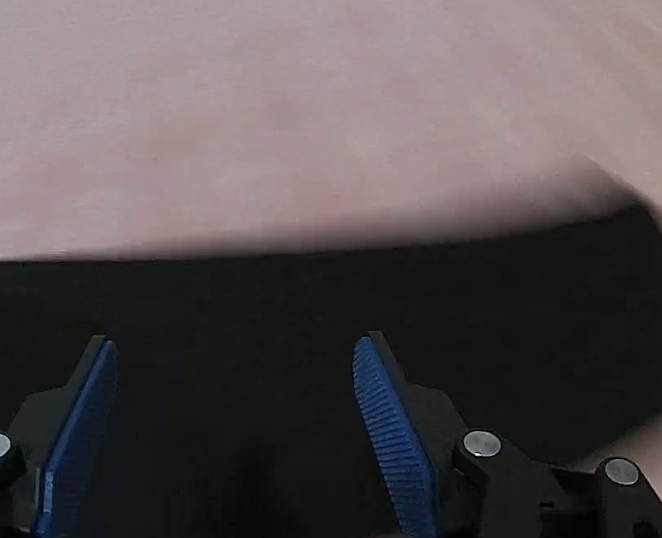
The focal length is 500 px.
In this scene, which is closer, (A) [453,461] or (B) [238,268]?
(A) [453,461]

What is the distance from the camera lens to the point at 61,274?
25.3cm

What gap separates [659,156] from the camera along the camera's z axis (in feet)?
0.825

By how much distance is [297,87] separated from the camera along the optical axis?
0.311 meters

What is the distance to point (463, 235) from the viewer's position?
242 mm

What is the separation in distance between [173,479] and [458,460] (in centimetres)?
15.1

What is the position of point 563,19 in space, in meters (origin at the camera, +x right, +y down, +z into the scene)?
(0.188, -0.181, 0.326)

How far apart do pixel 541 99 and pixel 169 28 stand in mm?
299

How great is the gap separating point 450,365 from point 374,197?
0.317 feet

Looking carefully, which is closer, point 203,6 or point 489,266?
point 489,266

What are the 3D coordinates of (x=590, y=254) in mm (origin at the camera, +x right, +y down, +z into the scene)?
(129, -4, 227)

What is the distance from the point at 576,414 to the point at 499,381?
3.9 cm

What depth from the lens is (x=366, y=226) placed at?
0.251 metres

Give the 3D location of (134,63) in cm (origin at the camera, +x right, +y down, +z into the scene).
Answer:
(-15.1, -16.2, 35.4)

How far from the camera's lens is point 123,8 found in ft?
1.363

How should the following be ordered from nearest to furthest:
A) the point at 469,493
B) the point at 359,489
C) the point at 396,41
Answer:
the point at 469,493, the point at 359,489, the point at 396,41

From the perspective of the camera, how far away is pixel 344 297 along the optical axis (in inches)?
9.11

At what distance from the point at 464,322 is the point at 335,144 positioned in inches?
4.99

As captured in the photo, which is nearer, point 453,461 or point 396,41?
point 453,461

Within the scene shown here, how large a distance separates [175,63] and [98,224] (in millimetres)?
151

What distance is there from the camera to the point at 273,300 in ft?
0.769

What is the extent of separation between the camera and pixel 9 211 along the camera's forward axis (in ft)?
0.938

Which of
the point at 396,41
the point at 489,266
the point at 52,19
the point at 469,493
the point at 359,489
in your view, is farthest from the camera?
the point at 52,19
